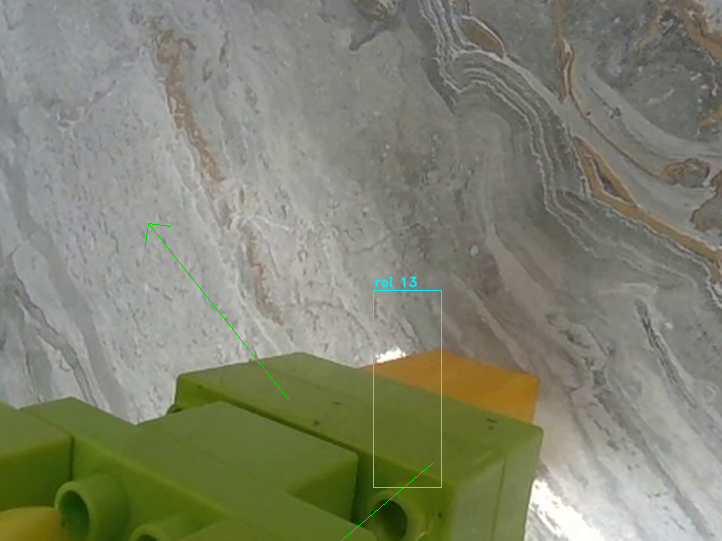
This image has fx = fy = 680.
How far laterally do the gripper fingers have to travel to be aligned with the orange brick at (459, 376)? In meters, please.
0.014 m to the right.
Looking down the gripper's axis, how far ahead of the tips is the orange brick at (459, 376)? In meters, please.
0.076 m from the fingertips.
